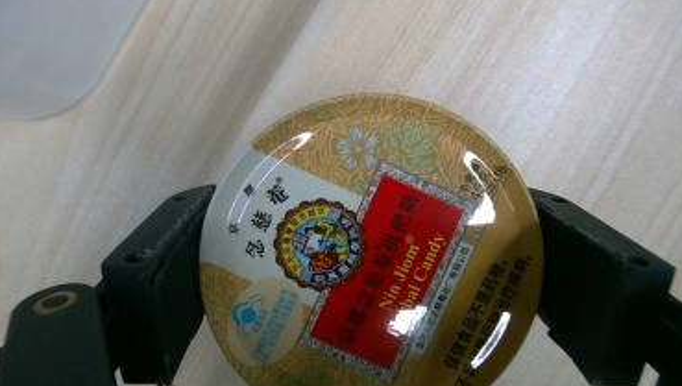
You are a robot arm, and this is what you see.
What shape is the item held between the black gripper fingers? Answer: It is round.
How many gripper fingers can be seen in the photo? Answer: Two gripper fingers can be seen.
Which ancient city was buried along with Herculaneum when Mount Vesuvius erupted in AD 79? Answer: Pompeii
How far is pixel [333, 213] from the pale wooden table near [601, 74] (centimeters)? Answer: 10.6 centimetres
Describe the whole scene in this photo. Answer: A black two-fingered gripper is positioned around a gold, white and red tin of Nin Jiom herbal candy with Chinese writing on it. Beneath it is a pale surface with a wood grain, and part of a whitish translucent object shows in the upper left corner.
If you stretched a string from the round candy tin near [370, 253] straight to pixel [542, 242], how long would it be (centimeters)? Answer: 3.4 centimetres
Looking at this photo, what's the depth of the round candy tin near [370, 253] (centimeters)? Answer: 7.8 centimetres
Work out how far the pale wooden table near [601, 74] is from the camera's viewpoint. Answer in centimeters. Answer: 12.8 centimetres
